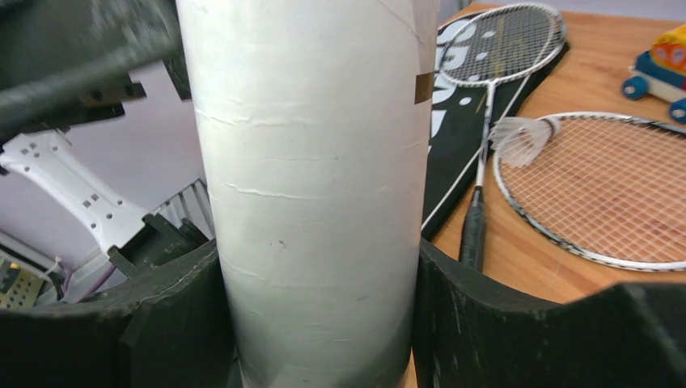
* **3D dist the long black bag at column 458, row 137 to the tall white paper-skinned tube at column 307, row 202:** 0.453m
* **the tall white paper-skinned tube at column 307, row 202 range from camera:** 0.074m
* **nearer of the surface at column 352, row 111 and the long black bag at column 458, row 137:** The surface at column 352, row 111
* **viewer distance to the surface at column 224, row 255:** 0.091m
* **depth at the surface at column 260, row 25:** 0.063m
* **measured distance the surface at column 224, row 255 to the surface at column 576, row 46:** 0.661m
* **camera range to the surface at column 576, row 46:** 0.548m
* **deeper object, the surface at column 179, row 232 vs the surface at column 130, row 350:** The surface at column 179, row 232
